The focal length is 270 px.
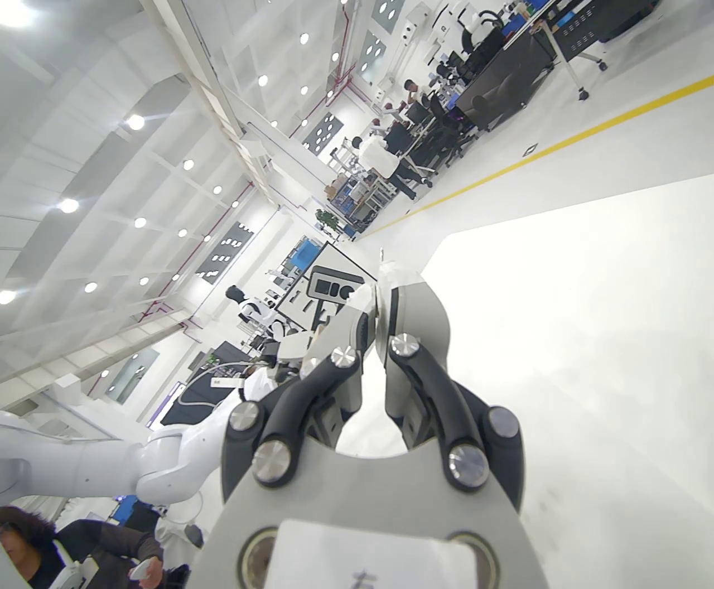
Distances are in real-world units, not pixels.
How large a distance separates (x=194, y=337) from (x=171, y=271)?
1.634m

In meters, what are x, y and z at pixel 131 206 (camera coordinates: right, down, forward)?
(-3.739, -1.244, 4.033)

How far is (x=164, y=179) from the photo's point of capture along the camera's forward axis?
4262 mm

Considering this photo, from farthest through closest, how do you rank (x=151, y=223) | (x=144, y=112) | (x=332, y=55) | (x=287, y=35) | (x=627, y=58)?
(x=332, y=55), (x=151, y=223), (x=287, y=35), (x=144, y=112), (x=627, y=58)

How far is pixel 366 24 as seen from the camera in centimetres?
519.0

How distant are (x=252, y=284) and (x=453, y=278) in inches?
248.37

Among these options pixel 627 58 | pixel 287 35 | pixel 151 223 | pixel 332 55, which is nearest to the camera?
pixel 627 58

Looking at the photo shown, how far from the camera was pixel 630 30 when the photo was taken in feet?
6.762

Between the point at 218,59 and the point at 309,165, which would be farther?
the point at 309,165

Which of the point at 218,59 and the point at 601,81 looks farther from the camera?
the point at 218,59

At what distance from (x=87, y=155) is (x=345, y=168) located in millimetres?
4637

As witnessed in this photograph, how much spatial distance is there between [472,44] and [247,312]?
14.779 feet

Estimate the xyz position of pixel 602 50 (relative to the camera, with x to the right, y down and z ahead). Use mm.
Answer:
(2268, -2238, 2316)

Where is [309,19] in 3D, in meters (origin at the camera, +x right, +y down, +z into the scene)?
(-0.961, -4.516, 4.294)

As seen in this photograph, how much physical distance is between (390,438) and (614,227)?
1.384 feet

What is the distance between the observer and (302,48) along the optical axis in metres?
4.705

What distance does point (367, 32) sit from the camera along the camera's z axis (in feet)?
17.499

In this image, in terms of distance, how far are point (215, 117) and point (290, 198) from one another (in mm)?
2364

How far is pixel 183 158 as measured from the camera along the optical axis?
431.5cm

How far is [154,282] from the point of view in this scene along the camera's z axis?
588.3 centimetres

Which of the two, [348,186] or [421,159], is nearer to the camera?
[421,159]

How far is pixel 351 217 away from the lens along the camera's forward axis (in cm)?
632.9

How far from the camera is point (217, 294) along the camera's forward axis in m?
6.065
